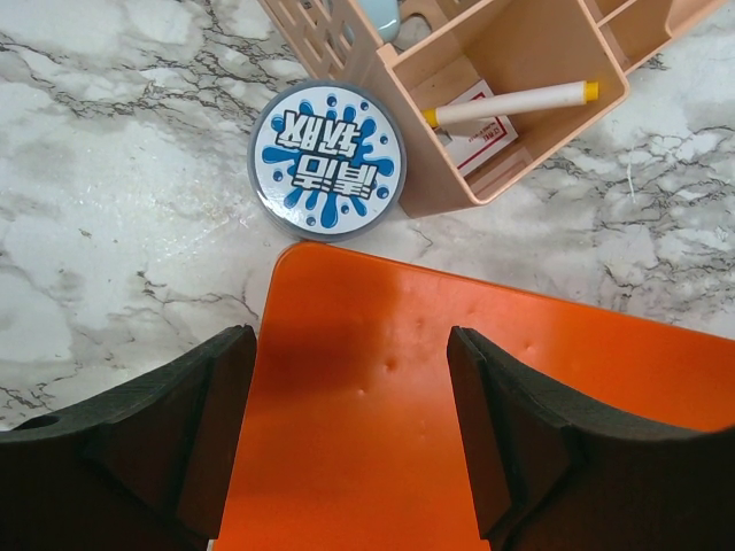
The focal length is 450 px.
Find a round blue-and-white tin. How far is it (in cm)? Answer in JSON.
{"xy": [327, 152], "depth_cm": 18.2}
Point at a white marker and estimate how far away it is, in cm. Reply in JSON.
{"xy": [570, 94], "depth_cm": 19.3}
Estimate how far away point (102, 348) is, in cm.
23.5
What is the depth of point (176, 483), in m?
0.091
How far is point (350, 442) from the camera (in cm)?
18.7
